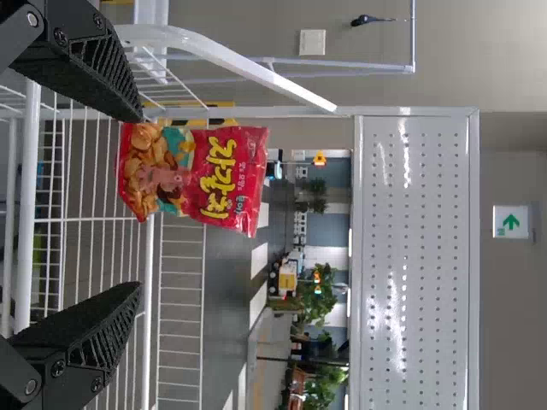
### Which is closest to the camera between the snack bag at 194,178 and the spot at 340,138?
snack bag at 194,178

### I need to know which of the perforated white panel at 414,255 and the spot at 508,137 is farther from the camera.
spot at 508,137

### For the spot at 274,163 and the spot at 545,312, which is farther from the camera?
spot at 274,163

### How much distance lies between the perforated white panel at 414,255 and the spot at 274,163, point to point (m)? Leave out the unit.
4.10

### Straight-line distance, the spot at 508,137 to the snack bag at 194,178 (m)? Leave out the unit.
2.00

### Need the closer of the spot at 518,248 and the spot at 262,17 to the camera.
spot at 262,17

### please estimate depth for the spot at 402,37
I need it in m. Leave out the unit.
1.52

